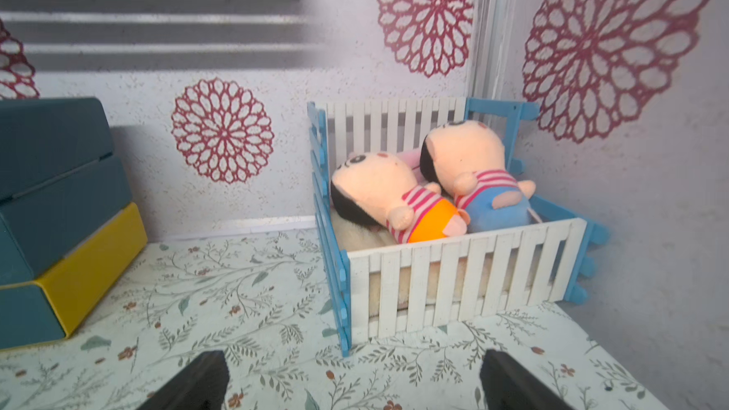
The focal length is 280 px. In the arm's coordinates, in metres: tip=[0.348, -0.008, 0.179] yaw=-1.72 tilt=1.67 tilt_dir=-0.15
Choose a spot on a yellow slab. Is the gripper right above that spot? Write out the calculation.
Yellow slab: pixel (79, 280)
Going straight down, the gripper lands: below the picture
Error right in the picture ≈ -0.328 m
Error up in the picture ≈ 0.205 m
Picture right, in the arm's axes = (cos(yaw), sin(yaw)) = (cos(-1.72), sin(-1.72)) = (-0.149, -0.989)
Picture up, in the arm's axes = (-sin(yaw), cos(yaw)) = (0.989, -0.149)
Move = error right × picture right + error up × picture up = -0.328 × (-0.149, -0.989) + 0.205 × (0.989, -0.149) = (0.252, 0.294) m
New position = tip + move = (0.348, -0.008) + (0.252, 0.294) = (0.600, 0.286) m
Distance to move = √(0.252² + 0.294²) = 0.387 m
Lined up (within 0.02 m)? 0.387 ≥ 0.02, so no
